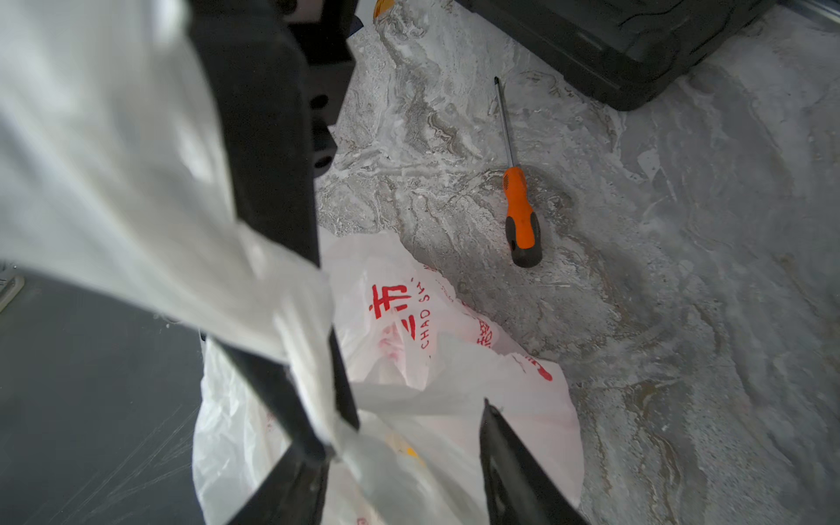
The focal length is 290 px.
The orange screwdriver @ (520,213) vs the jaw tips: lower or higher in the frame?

Higher

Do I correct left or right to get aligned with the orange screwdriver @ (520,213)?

Right

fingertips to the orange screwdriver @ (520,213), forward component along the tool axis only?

22.9 cm

